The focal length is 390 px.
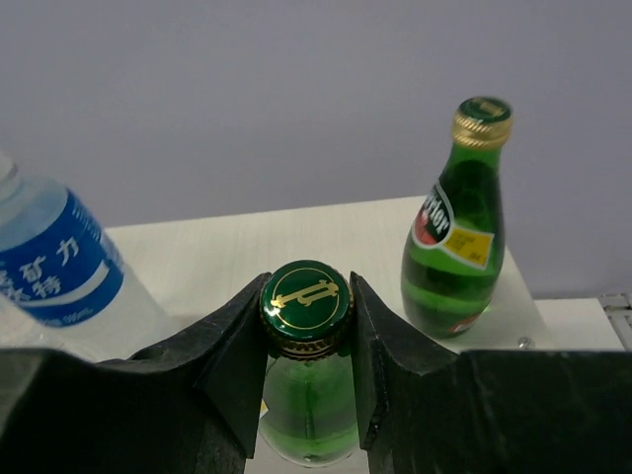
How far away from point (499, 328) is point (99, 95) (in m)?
0.475

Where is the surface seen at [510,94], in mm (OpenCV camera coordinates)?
(206, -156, 428)

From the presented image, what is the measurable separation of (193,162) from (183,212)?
99mm

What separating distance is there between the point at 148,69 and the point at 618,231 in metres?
0.685

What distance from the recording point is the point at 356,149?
0.485 m

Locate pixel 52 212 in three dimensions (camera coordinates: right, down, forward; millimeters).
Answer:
(-143, -12, 202)

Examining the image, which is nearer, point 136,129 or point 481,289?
point 481,289

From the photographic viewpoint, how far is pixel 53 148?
0.489 m

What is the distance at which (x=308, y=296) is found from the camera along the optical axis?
0.356ft

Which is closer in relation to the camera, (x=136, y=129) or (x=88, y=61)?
(x=88, y=61)

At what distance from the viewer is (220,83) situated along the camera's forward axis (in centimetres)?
42.4

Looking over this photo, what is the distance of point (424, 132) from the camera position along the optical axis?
1.530ft

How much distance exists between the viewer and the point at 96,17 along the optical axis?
1.227ft

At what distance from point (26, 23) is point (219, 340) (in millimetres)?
464

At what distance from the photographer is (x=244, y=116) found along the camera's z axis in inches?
17.83

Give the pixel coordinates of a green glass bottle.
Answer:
[306,395]

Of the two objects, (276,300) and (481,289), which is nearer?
(276,300)

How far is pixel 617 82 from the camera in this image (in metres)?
0.415
